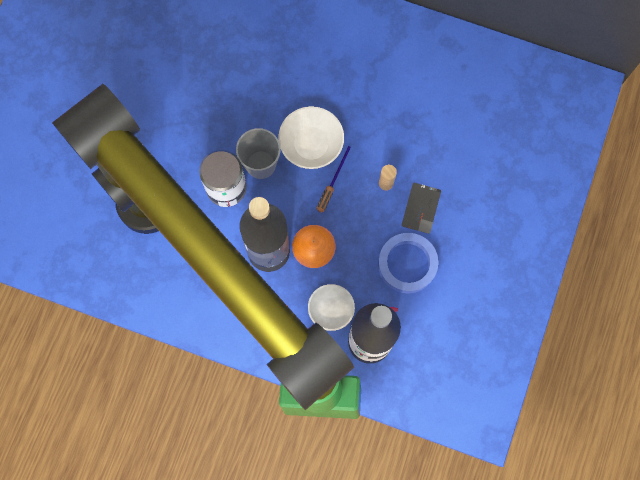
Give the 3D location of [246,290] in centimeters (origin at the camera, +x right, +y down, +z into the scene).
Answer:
(-9.8, 6.7, 125.6)

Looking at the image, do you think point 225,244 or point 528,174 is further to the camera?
point 528,174

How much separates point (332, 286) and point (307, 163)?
0.766ft

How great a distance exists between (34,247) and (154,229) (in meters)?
0.22

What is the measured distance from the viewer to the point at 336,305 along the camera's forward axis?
1668 mm

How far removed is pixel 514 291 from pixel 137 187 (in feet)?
2.42

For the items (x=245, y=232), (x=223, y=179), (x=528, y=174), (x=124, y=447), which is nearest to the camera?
(x=245, y=232)

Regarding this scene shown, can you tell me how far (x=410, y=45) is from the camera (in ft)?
5.86

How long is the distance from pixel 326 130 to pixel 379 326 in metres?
0.50

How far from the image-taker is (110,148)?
127.1 centimetres

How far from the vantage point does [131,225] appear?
1.67m

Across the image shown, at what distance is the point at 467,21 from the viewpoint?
180.0 centimetres

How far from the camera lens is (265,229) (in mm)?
1465

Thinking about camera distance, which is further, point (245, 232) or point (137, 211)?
point (137, 211)

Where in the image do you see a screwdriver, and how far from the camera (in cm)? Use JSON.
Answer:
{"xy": [330, 189], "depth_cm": 170.6}

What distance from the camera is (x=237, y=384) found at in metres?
2.24

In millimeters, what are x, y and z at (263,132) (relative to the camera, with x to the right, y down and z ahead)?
(-99, -189, 1662)

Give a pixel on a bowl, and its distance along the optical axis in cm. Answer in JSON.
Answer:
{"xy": [331, 307], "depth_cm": 166.8}

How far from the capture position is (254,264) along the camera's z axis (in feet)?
5.45
